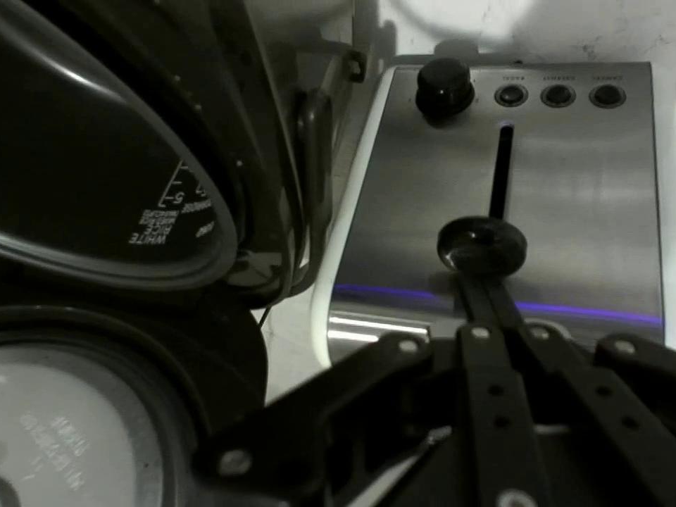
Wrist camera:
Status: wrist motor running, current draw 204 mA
What's the camera's distance to the spot at pixel [346, 297], in mm? Return JSON.
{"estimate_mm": 226}
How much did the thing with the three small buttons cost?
I can't tell its price from the photo.
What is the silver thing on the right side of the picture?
A toaster
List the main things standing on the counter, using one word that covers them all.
Appliances
Compute the norm of the vector from the round black lever knob at [482, 247] to the dial at [443, 86]. (Unit: mm) Return JSON.
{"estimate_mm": 105}
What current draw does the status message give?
204 mA
